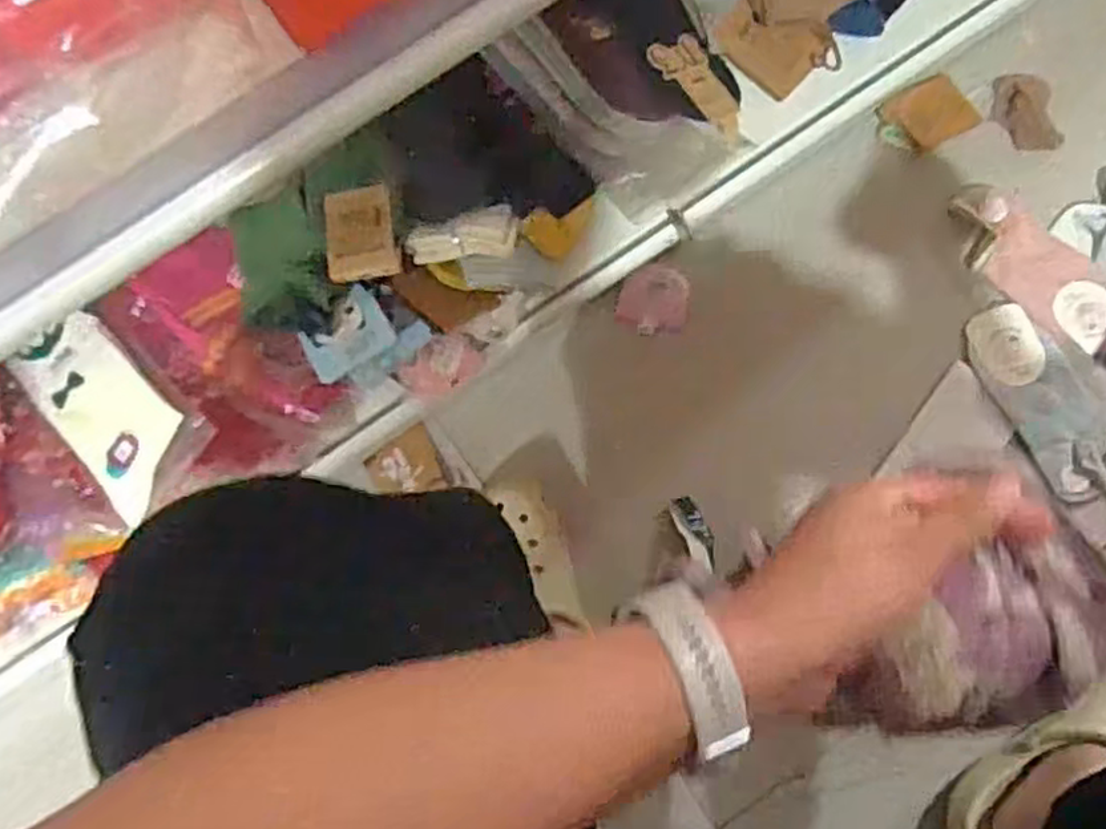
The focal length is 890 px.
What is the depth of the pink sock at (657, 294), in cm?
82.6
